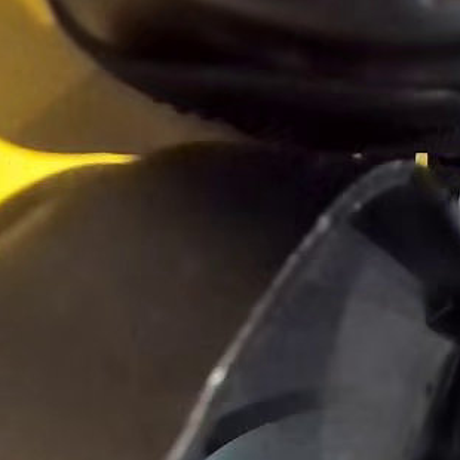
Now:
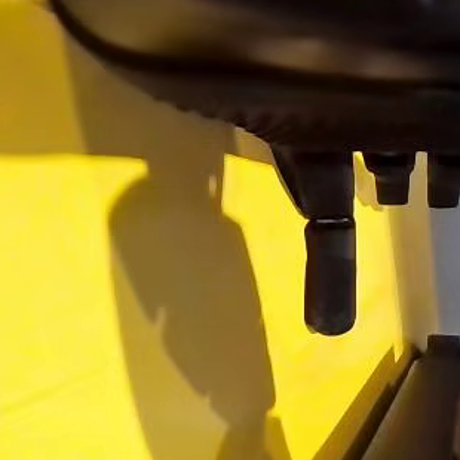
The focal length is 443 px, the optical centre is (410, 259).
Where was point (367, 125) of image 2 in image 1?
on the gripper
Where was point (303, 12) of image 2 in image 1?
on the gripper
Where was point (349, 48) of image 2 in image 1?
on the gripper
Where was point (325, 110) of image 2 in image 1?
on the gripper
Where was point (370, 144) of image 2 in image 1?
on the gripper
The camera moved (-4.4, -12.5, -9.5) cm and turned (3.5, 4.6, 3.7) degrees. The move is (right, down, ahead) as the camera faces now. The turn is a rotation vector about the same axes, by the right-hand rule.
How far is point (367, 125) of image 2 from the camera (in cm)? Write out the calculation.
In image 1: it moves with the camera, so can't triangulate
Estimated depth ~ 6.8 cm
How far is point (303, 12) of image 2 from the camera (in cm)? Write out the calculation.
In image 1: it moves with the camera, so can't triangulate
Estimated depth ~ 4.3 cm
